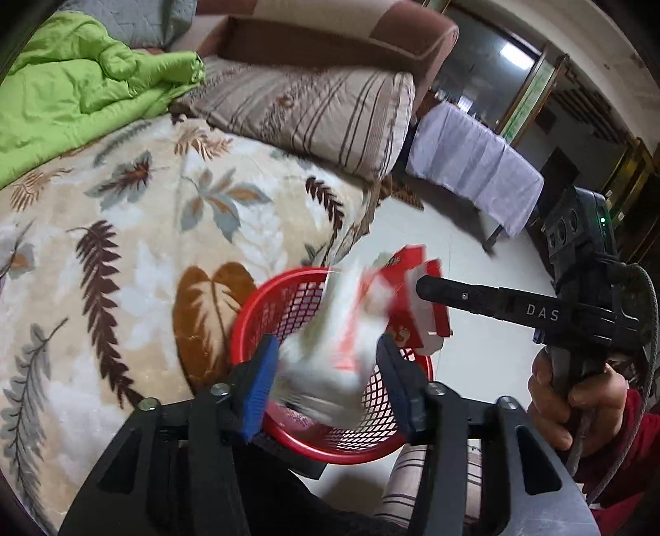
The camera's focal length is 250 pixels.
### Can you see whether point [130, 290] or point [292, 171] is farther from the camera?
point [292, 171]

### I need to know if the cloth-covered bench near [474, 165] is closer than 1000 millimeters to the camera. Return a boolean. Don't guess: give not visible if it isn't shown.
false

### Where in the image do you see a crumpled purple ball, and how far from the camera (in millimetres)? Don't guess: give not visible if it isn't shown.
not visible

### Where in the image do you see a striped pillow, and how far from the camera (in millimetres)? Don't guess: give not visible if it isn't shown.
[313, 111], 469 millimeters

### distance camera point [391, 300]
183 millimeters

